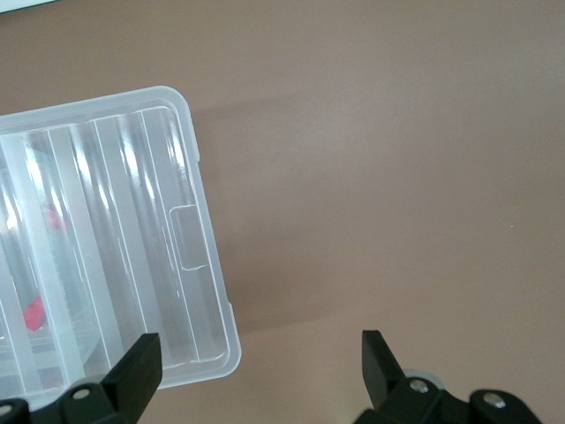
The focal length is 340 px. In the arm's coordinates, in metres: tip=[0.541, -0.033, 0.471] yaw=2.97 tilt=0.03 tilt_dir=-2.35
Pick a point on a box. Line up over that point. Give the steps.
Box: at (109, 252)
Where the gripper would land: (271, 223)
Error right in the picture ~ -0.225 m
Error up in the picture ~ -0.018 m
Picture right, in the arm's axes = (cos(yaw), sin(yaw)) = (cos(2.97), sin(2.97)) = (-0.985, 0.171)
Picture up, in the arm's axes = (-sin(yaw), cos(yaw)) = (-0.171, -0.985)
Move = error right * picture right + error up * picture up = -0.225 * (-0.985, 0.171) + (-0.018) * (-0.171, -0.985) = (0.225, -0.021) m
Target = tip + move = (0.541, -0.033) + (0.225, -0.021) = (0.766, -0.054) m
Distance to move = sqrt(0.225**2 + (-0.021)**2) = 0.226 m
Lined up to begin with (within 0.02 m)? 0.226 >= 0.02, so no
